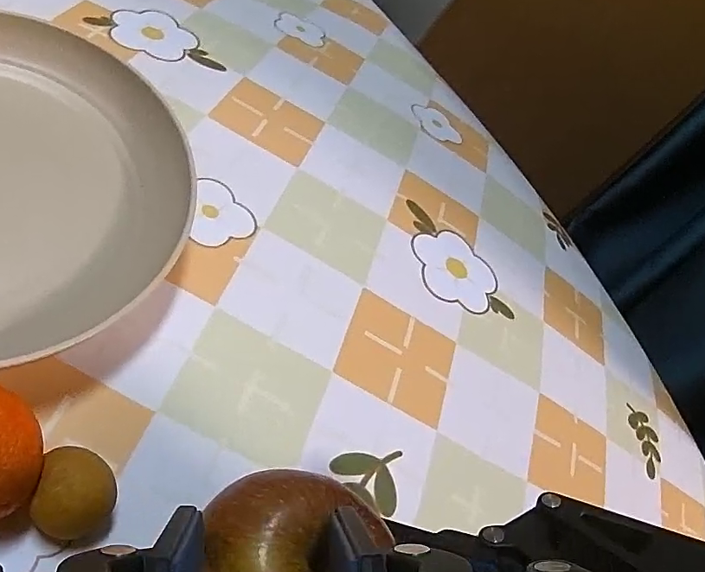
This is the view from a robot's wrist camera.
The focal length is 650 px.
The depth offset of the point at x=623, y=341 relative to the point at x=276, y=567 is 27.3 cm.
Between the point at x=330, y=162 and the point at x=567, y=206, the nearer to the camera turns out to be the point at x=330, y=162.
Seen from the camera, the point at x=11, y=449 lies at a depth of 14.8 cm.
The point at x=11, y=449 and the point at x=276, y=567 are 7.6 cm apart.
The z-distance from the camera to the point at x=592, y=448 is 32.7 cm.
The point at x=665, y=322 is at a depth of 66.8 cm.
The 3D distance between the point at x=623, y=341 and the point at x=592, y=448 comes to 11.3 cm.
